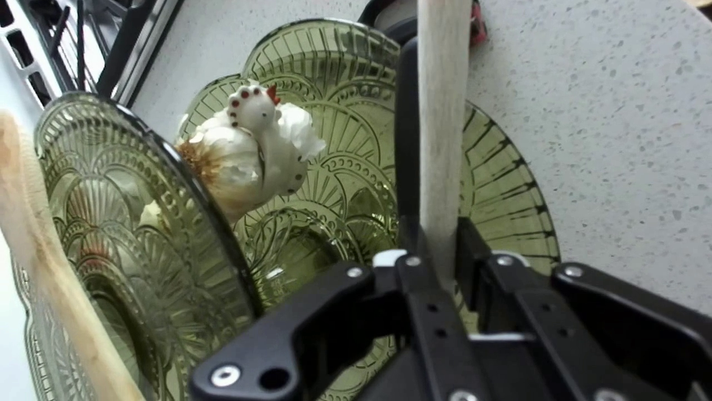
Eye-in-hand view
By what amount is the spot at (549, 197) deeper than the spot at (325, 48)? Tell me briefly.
The depth of the spot at (549, 197) exceeds that of the spot at (325, 48) by 1.7 inches.
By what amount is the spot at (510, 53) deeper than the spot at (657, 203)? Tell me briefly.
The depth of the spot at (510, 53) exceeds that of the spot at (657, 203) by 1.5 inches.
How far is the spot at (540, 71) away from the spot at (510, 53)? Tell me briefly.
The spot at (540, 71) and the spot at (510, 53) sit about 1.0 inches from each other.
